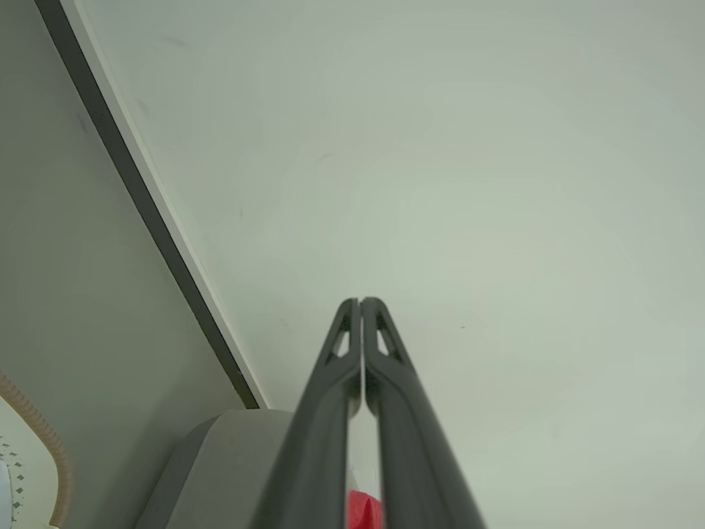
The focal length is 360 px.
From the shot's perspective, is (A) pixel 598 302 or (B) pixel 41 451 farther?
(A) pixel 598 302

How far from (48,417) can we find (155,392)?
0.21 meters

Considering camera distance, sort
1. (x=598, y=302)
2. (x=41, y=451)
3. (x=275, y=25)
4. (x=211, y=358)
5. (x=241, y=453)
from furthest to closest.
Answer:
(x=211, y=358)
(x=598, y=302)
(x=241, y=453)
(x=275, y=25)
(x=41, y=451)

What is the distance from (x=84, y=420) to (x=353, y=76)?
26.04 inches

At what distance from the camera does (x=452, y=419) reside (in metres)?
0.96

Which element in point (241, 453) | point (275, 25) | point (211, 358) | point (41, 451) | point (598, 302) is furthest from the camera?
point (211, 358)

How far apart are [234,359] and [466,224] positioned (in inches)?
25.18

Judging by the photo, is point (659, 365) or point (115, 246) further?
point (659, 365)

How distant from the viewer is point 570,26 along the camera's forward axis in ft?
1.61

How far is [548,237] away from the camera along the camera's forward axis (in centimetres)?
65.8

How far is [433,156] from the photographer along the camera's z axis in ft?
1.97

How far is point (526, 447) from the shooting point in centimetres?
99.9

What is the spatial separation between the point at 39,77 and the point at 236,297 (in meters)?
0.49

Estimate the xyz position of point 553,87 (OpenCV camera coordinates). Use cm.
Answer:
(29.9, -26.3, 53.2)

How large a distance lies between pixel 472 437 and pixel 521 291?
517 mm

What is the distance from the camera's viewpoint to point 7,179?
45.9 cm

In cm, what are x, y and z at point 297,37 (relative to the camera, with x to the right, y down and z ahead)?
(-7.9, -33.0, 52.5)

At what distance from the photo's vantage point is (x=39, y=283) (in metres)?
0.48

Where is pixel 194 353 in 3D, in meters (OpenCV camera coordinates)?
(-0.361, 0.205, 0.807)

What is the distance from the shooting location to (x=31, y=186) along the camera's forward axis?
49.2 cm

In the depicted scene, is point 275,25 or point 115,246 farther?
point 115,246

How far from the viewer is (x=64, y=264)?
527 mm

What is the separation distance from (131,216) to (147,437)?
413 mm
